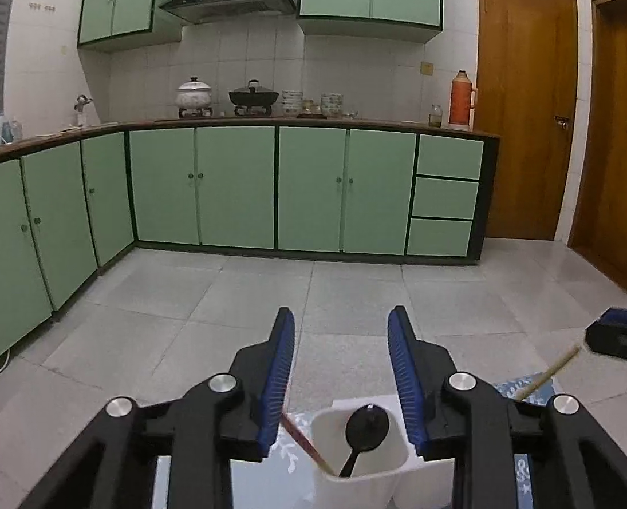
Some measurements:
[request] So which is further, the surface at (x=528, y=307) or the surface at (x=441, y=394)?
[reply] The farther one is the surface at (x=528, y=307).
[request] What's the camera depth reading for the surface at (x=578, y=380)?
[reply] Roughly 1.01 m from the viewpoint.
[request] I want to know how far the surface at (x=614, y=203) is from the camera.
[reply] Around 1.85 m.
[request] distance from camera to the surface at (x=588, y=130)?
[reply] I'd estimate 1.89 m.
